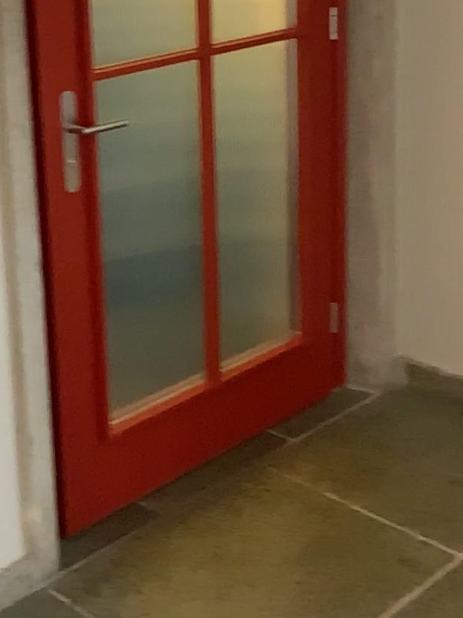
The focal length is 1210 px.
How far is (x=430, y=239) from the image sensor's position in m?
3.53

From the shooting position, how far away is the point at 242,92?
3188mm

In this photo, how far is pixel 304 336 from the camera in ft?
11.6

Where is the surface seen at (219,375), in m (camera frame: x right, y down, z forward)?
(-0.03, 0.18, 3.28)

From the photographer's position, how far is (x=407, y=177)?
3.49 metres

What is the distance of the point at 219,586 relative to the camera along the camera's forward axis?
2772 millimetres

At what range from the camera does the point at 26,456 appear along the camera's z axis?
8.84ft

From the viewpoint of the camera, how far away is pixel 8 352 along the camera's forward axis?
2599mm

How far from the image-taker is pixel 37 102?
2.56 meters

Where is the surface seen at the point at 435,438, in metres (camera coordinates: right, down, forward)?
(0.55, 0.34, 3.39)

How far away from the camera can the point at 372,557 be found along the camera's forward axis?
287 centimetres
